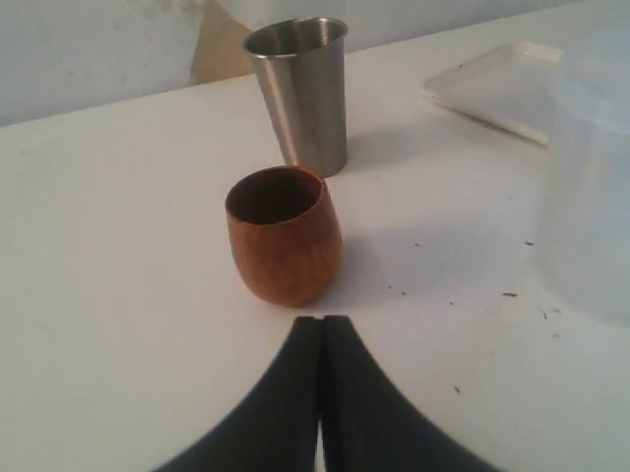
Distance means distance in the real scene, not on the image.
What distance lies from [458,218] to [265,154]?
22.0 cm

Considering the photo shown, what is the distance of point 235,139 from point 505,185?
11.59 inches

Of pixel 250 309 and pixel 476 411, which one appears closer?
pixel 476 411

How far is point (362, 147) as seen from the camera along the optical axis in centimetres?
49.8

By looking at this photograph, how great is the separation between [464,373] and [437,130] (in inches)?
11.33

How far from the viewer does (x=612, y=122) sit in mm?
225

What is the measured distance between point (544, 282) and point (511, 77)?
13.10 inches

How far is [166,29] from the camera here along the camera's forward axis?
0.652m

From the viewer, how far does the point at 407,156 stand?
0.471m

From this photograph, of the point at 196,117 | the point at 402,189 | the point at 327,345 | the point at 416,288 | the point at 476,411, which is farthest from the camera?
the point at 196,117

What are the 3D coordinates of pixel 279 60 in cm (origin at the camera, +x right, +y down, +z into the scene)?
(-2.7, -12.0, 38.0)

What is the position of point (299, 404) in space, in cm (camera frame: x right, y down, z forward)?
(-0.2, 3.0, 7.7)

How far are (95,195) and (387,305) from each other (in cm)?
33.1

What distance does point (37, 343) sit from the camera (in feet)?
1.145

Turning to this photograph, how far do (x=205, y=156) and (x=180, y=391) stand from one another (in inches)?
11.44

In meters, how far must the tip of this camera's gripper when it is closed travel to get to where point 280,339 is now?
0.206

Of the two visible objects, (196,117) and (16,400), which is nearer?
(16,400)

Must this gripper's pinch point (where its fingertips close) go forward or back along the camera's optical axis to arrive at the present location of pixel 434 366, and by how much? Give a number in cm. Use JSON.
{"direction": "forward", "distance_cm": 16.8}

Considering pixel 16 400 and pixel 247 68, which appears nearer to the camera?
pixel 16 400

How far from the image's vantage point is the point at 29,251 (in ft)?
1.443

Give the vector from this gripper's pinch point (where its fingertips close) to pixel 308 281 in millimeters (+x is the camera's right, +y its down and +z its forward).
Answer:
(-5, 11, 189)

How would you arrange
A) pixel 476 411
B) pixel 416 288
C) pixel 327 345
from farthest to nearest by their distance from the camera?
pixel 416 288
pixel 476 411
pixel 327 345

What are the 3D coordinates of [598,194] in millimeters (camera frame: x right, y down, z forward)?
(147, -10, 253)

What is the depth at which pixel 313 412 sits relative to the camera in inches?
3.13

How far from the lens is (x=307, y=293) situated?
0.316 meters

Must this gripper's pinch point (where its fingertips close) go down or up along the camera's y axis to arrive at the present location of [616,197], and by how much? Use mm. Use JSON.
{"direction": "up", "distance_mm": 40}

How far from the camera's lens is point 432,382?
280mm
